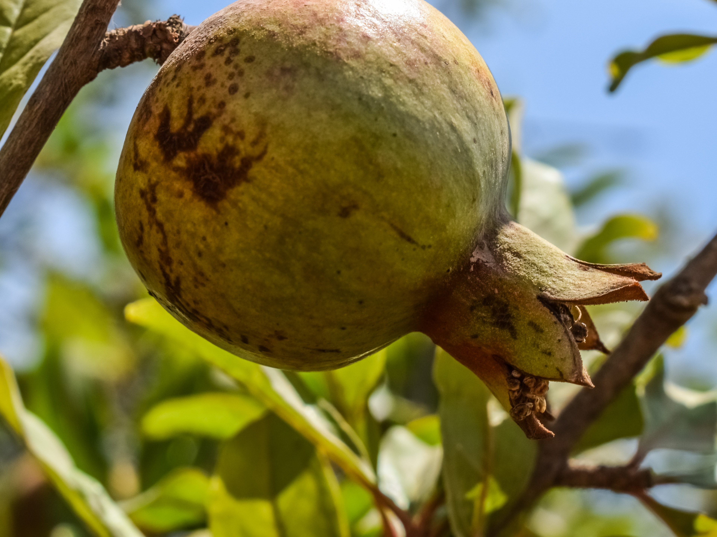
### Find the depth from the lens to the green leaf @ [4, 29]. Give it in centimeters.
26 centimeters

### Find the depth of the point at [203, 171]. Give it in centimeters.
22 centimeters

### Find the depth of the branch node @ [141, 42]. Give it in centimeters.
24 centimeters

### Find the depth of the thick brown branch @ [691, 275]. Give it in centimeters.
27 centimeters

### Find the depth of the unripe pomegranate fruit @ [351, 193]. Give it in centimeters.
21 centimeters

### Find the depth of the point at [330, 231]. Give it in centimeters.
21 centimeters

